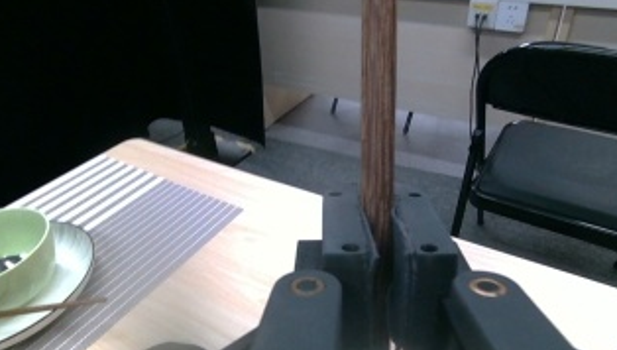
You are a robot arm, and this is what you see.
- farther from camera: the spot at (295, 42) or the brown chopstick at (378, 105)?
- The spot at (295, 42)
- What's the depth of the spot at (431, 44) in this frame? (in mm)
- 1462 mm
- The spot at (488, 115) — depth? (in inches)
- 58.8 in
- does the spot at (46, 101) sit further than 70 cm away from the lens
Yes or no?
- Yes
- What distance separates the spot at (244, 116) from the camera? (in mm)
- 1684 mm
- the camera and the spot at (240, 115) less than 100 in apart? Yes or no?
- Yes
